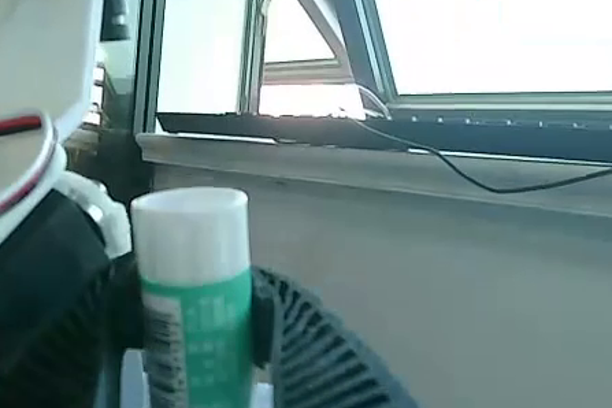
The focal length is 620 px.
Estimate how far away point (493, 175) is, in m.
0.392
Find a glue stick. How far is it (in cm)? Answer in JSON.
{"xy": [190, 230], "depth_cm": 10.4}
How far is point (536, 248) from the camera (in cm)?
39.7
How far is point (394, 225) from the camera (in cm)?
47.4
